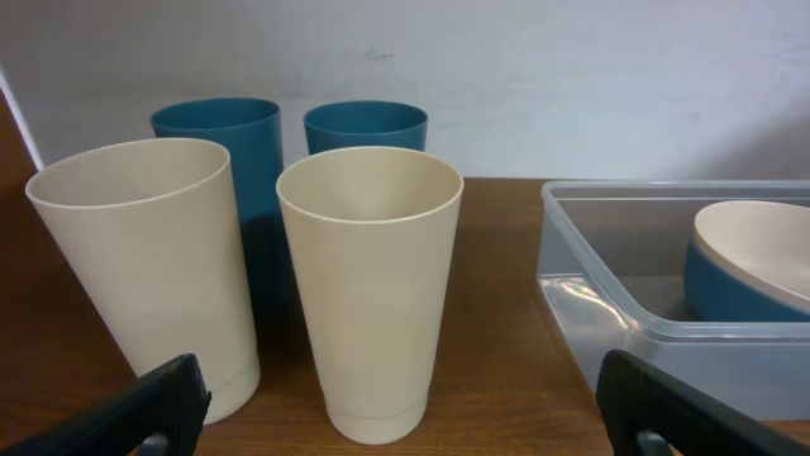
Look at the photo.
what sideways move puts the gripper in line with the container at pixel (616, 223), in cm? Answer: That's 19.9 centimeters right.
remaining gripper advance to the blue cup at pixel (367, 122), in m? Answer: I'd say 0.266 meters.
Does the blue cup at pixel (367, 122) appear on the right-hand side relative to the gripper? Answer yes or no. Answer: no
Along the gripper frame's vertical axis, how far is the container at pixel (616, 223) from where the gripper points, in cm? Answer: You'd move 9.3 centimeters down.
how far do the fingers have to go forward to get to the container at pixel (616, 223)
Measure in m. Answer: 0.279 meters.
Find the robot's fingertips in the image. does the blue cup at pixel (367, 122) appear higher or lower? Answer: In the image, the blue cup at pixel (367, 122) appears higher than the robot's fingertips.
